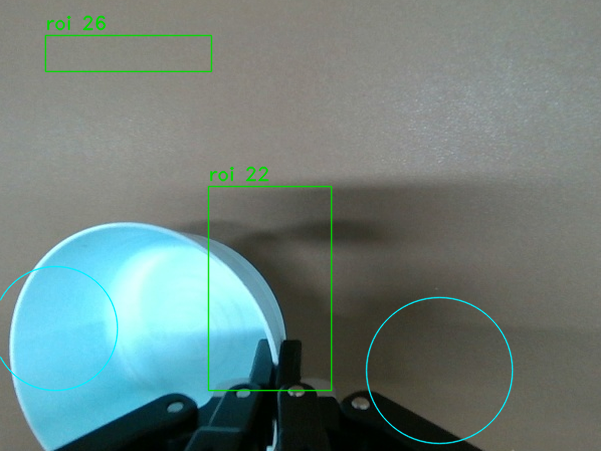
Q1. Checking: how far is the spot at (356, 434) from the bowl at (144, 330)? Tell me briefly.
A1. Approximately 12.9 cm.

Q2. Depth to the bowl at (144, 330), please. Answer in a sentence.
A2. The bowl at (144, 330) sits about 19.4 cm away.

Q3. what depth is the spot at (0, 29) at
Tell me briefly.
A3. Looks like 24.1 cm.

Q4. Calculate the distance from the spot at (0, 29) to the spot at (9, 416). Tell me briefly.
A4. approx 26.8 cm

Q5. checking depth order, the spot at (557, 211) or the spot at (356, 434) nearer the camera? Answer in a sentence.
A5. The spot at (356, 434) is nearer the lens.

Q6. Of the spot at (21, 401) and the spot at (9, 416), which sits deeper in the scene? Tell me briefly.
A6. the spot at (9, 416)

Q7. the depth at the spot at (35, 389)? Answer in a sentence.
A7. It's about 15.5 cm away.

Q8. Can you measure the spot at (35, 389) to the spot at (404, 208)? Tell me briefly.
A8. Just about 17.4 cm.

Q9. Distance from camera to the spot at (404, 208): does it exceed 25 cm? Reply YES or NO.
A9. NO

